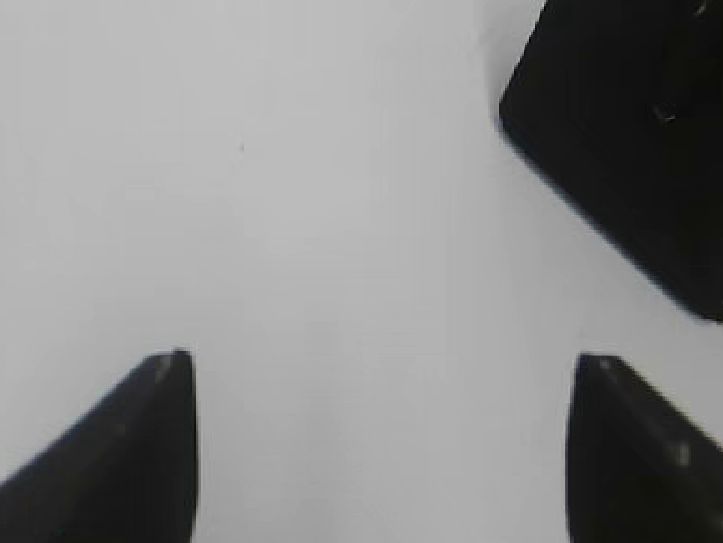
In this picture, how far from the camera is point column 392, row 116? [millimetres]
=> 479 millimetres or so.
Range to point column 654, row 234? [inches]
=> Somewhere near 15.9 inches.
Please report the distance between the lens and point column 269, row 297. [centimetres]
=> It's 40.3 centimetres away.
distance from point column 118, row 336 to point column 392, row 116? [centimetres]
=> Just about 18.5 centimetres.
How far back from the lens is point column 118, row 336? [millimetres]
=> Depth: 386 millimetres.
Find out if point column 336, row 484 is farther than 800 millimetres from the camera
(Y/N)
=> N.
